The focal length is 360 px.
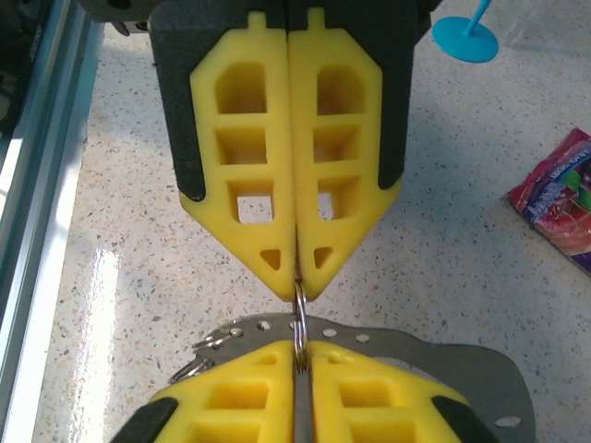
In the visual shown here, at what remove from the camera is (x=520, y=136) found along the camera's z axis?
1.105ft

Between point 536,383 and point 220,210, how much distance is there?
0.254 m

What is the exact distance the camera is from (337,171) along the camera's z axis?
0.086 m

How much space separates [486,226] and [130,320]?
27.0 centimetres

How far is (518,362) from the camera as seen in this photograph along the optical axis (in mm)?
240

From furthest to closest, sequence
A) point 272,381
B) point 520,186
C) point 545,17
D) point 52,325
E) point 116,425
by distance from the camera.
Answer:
point 545,17, point 520,186, point 52,325, point 116,425, point 272,381

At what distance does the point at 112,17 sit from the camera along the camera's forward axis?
91 mm

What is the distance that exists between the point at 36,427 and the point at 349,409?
22.1cm

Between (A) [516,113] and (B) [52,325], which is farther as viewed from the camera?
(A) [516,113]

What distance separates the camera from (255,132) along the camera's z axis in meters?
0.083

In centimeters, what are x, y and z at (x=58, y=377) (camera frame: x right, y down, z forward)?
(-14.0, 9.0, 20.9)

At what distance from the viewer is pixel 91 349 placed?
21.8cm

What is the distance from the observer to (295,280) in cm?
9.3

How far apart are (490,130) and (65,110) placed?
381mm

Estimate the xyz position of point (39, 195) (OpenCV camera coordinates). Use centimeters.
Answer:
(-19.1, -2.2, 26.5)

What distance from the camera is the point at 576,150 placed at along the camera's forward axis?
301 millimetres

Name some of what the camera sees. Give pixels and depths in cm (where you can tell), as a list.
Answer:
- snack packet (563, 198): 27.1 cm
- silvery perforated plate (443, 360)

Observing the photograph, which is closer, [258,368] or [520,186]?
[258,368]
